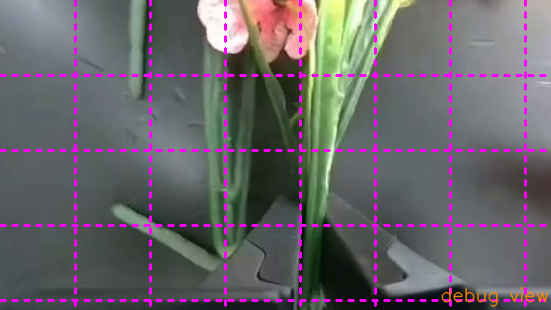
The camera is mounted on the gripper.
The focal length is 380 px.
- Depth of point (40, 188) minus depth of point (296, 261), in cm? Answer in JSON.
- {"result_cm": 6.5}
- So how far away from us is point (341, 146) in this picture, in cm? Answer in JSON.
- {"result_cm": 13.8}
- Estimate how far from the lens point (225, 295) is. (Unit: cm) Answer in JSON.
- {"result_cm": 3.6}
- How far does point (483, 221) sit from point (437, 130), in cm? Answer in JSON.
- {"result_cm": 3.8}
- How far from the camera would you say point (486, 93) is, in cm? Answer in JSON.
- {"result_cm": 14.0}
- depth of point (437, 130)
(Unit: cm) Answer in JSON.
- {"result_cm": 14.0}
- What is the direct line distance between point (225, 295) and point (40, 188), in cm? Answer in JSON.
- {"result_cm": 12.6}
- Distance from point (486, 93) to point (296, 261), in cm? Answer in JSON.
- {"result_cm": 11.3}
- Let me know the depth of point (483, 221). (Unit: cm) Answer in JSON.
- {"result_cm": 13.9}
